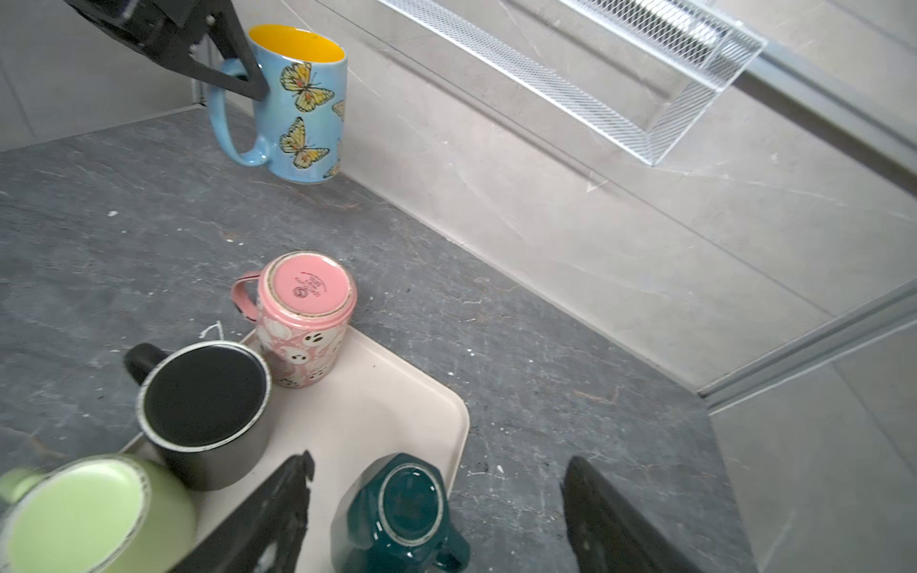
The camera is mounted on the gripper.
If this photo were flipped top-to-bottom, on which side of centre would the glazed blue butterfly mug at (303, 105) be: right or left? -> Left.
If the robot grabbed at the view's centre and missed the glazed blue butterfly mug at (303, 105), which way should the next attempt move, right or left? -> Left.
